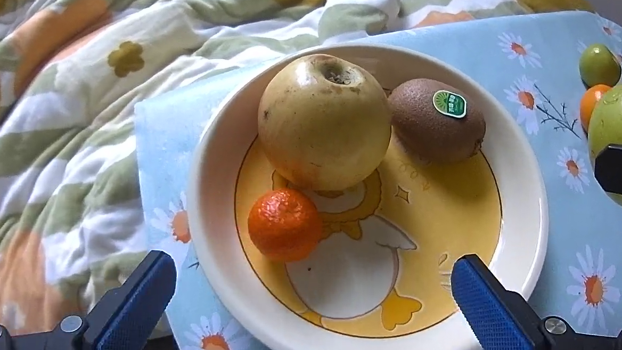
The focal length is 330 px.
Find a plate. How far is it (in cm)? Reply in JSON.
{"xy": [366, 309], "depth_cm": 15.4}
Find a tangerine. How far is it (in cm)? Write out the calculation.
Pixel: (283, 222)
Edge pixels: (276, 190), (293, 261)
Apparent span = sqrt((293 - 276)^2 + (261 - 190)^2) = 73 px
Real span: about 3.4 cm
Depth = focal length * real span / apparent span = 330 * 3.4 / 73 = 15.4 cm
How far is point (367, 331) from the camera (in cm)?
14.7
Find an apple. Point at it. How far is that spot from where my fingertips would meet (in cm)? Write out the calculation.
Where the fingertips would meet: at (314, 247), depth: about 13.1 cm
Apple: at (324, 114), depth: about 14.5 cm
Ahead = object depth - fingertip depth = 14.5 - 13.1 = 1.4 cm
Right of the fingertips: about 0.5 cm
Down from the fingertips: about -5.6 cm
Straight-line distance = sqrt(ahead^2 + right^2 + down^2) = sqrt(1.4^2 + 0.5^2 + (-5.6)^2) = 5.8 cm
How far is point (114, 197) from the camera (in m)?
0.35
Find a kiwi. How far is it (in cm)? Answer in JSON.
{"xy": [437, 136], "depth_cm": 17.6}
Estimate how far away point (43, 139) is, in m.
0.41
